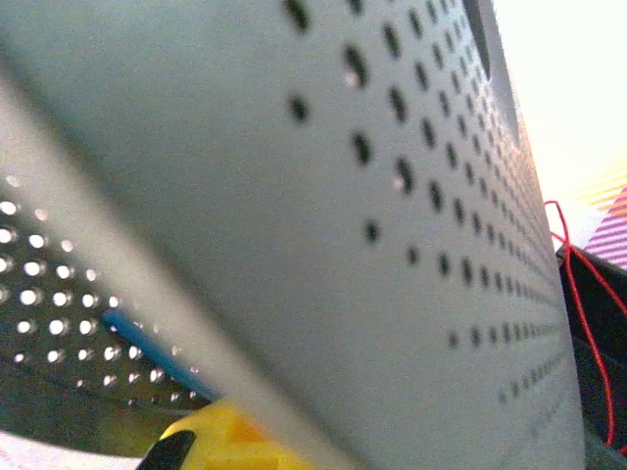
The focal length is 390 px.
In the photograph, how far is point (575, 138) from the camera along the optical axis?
16.26 inches

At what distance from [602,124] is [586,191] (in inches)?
2.82

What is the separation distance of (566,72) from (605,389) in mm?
311

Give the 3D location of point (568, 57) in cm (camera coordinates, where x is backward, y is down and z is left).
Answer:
(-39.4, -18.5, -26.9)

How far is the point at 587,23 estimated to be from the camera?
1.237 feet

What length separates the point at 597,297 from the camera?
32.7 cm

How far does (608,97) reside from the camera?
0.385m

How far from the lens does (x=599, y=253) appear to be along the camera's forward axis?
1.426ft

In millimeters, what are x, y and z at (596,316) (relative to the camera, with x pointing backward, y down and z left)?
(-326, 69, -246)

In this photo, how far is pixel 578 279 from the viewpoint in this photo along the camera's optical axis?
1.107 ft

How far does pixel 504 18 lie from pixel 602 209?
0.236m

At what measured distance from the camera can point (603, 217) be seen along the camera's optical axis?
421 mm

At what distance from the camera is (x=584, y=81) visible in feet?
1.289

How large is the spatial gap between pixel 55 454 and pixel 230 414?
204mm

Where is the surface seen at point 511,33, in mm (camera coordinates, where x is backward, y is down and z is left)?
(-417, -222, -222)

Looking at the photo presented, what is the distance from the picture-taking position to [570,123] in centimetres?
41.2
